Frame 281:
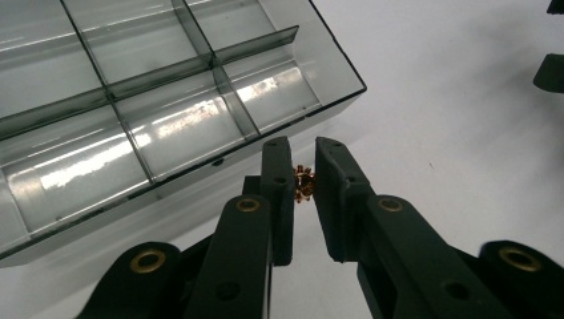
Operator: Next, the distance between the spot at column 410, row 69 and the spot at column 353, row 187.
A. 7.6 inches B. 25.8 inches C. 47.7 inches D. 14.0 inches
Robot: A
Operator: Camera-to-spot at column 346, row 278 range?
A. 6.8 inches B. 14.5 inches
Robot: A
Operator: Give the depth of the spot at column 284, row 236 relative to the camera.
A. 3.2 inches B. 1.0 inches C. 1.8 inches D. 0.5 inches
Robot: A
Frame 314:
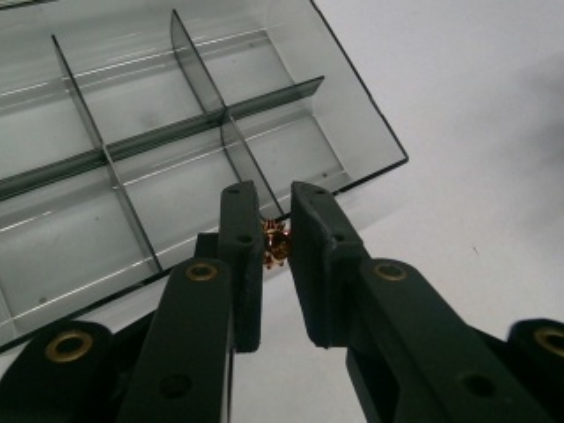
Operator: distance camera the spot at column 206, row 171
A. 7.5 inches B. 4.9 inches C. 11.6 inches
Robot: A
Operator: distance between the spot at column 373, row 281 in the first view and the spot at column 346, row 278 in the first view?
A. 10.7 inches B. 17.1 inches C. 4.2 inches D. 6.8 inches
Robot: C
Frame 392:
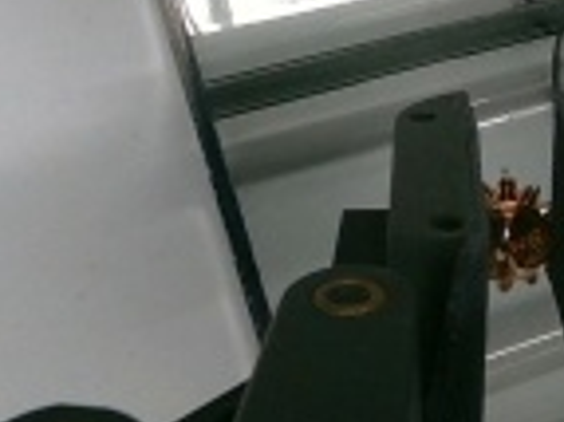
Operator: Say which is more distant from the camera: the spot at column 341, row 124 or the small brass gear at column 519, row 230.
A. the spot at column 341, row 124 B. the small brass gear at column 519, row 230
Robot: A
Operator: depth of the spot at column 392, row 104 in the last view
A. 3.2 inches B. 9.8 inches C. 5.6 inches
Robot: C
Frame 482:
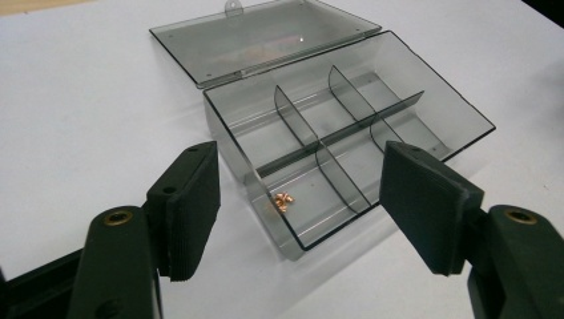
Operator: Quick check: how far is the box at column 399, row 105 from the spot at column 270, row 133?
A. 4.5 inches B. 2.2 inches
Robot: A
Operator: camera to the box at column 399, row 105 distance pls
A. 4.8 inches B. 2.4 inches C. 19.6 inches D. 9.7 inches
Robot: D
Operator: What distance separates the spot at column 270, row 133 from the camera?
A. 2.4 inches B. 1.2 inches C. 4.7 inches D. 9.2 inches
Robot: D
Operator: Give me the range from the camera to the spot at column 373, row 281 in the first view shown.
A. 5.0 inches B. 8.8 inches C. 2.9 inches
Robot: C
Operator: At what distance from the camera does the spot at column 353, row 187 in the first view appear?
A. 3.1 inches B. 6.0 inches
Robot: A
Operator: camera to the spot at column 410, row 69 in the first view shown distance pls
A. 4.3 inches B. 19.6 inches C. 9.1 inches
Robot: C
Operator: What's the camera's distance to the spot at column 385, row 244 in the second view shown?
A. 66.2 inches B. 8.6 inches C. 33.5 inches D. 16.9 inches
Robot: B
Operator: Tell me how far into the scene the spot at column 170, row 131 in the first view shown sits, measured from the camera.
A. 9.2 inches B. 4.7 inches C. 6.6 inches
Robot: C
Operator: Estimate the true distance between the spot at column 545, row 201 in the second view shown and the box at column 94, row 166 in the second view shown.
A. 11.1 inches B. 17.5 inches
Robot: A
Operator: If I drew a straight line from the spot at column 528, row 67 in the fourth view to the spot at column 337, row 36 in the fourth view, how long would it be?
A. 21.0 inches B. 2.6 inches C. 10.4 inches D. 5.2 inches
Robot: C
